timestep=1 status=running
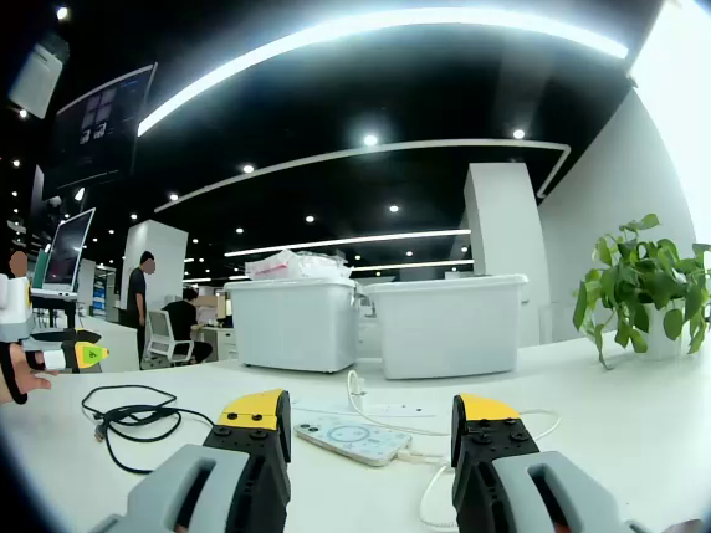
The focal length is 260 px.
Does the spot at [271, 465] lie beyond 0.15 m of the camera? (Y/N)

N

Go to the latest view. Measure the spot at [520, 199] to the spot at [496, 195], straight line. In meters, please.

0.29

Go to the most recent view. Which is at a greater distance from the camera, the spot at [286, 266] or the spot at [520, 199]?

spot at [520, 199]

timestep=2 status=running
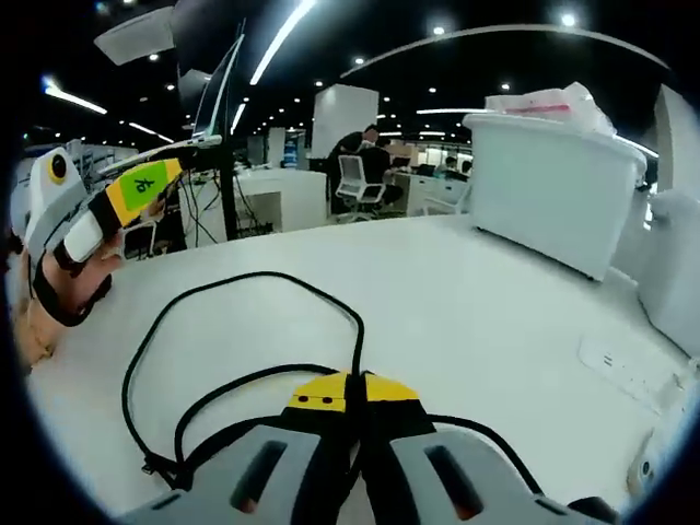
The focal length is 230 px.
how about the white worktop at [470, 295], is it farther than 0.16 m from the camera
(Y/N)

Y

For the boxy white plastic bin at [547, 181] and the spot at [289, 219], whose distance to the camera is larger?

spot at [289, 219]

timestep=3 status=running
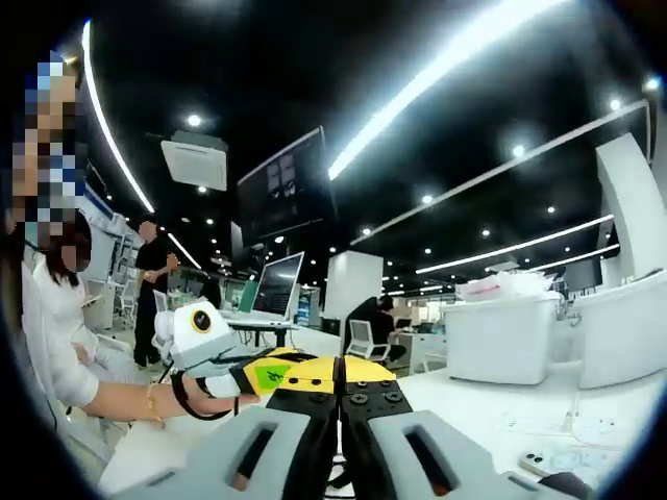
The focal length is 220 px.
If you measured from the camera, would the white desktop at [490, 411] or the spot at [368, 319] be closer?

white desktop at [490, 411]

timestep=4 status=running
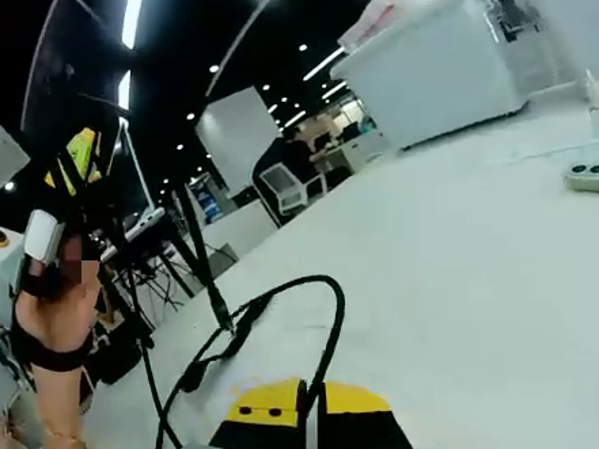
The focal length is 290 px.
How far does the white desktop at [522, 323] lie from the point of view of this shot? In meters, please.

0.10

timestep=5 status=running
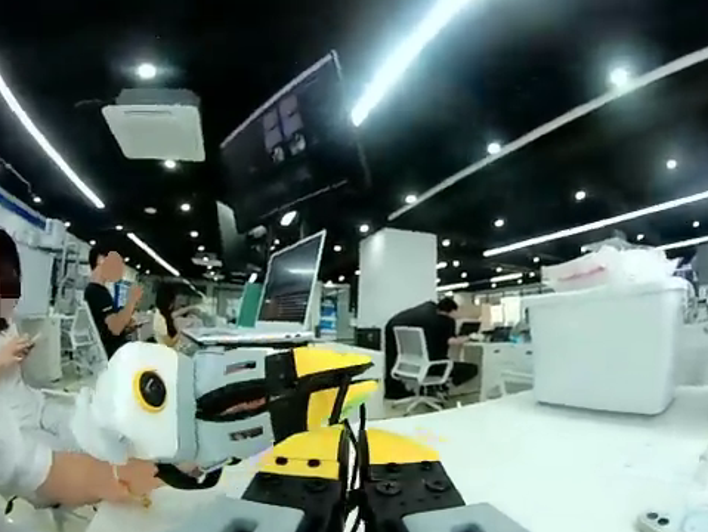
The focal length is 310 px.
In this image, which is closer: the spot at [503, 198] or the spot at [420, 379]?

spot at [420, 379]

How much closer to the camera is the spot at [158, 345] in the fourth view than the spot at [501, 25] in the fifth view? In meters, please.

1.23

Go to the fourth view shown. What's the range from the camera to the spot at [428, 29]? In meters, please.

0.43

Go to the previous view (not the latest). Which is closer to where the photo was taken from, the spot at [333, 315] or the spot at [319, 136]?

spot at [333, 315]

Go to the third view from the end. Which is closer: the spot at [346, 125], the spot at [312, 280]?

spot at [346, 125]

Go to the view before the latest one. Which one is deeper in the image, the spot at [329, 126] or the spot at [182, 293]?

spot at [329, 126]

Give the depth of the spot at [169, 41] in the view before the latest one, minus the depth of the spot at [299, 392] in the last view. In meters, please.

2.46

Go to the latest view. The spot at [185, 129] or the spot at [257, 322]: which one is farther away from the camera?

spot at [185, 129]

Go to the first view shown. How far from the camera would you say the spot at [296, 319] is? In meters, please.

0.73

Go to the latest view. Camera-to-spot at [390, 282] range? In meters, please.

5.22

